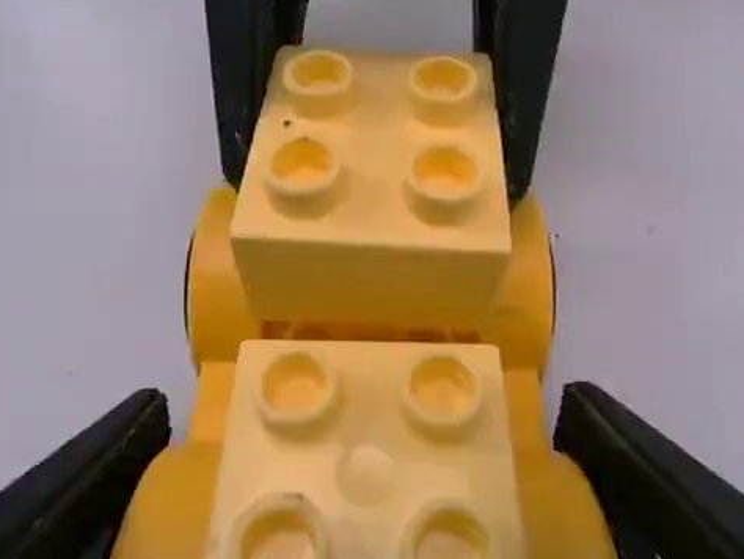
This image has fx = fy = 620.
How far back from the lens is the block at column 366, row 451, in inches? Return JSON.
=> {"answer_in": 2.6}
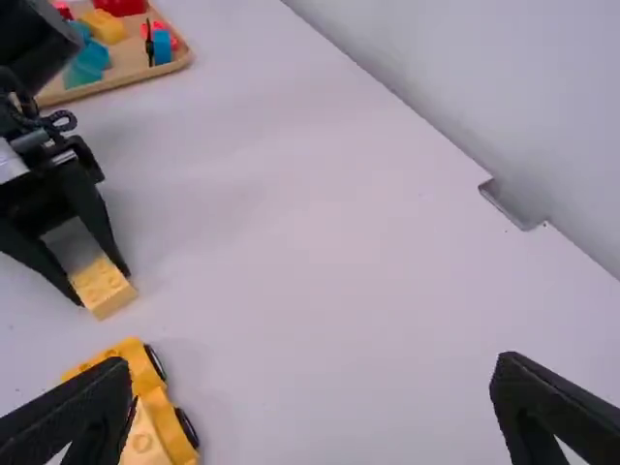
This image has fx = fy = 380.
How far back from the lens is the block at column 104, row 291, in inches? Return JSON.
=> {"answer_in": 10.7}
